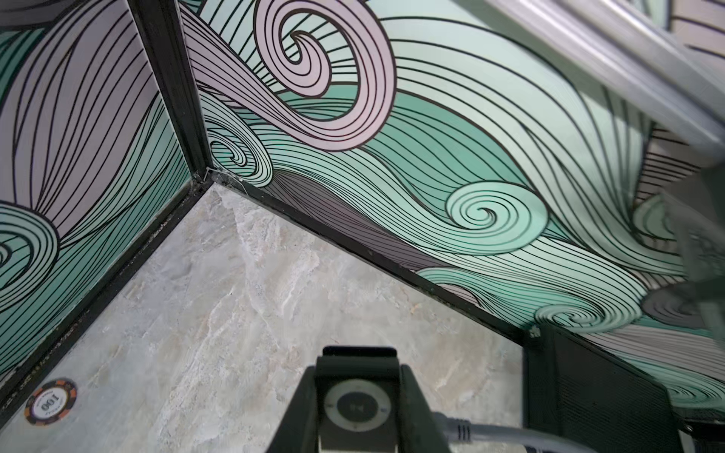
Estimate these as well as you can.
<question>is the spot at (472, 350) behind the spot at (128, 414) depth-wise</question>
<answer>yes</answer>
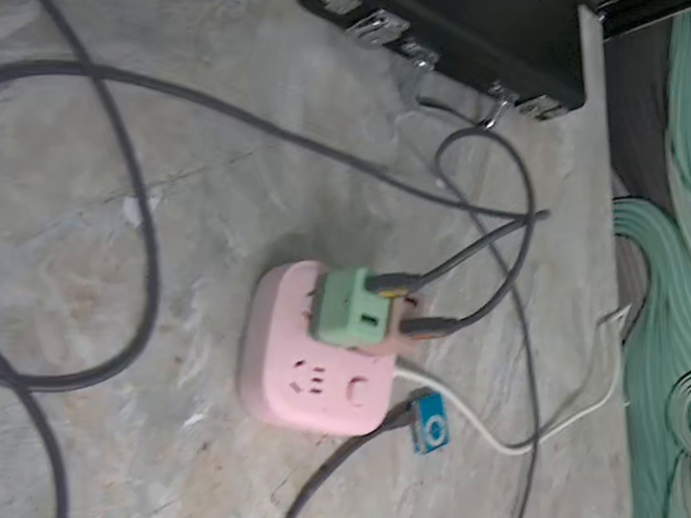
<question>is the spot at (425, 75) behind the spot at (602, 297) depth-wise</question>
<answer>no</answer>
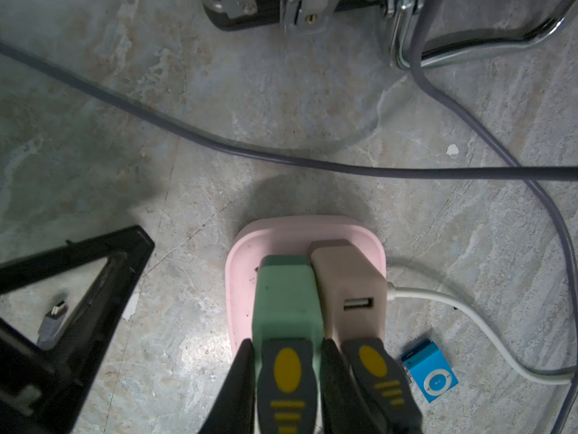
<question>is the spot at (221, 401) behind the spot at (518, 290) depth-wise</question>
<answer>no</answer>
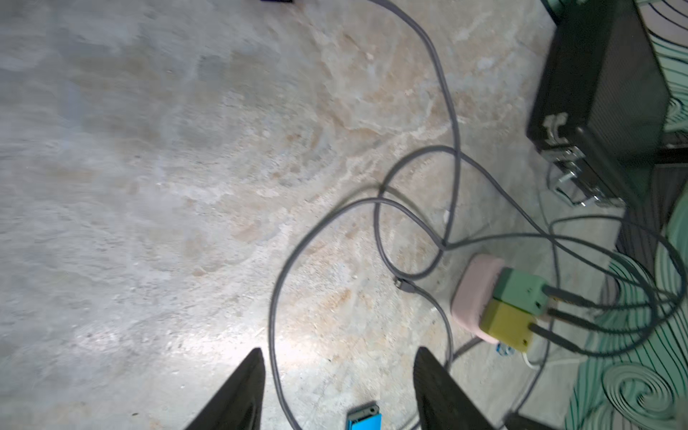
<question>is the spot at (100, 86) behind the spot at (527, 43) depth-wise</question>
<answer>no</answer>
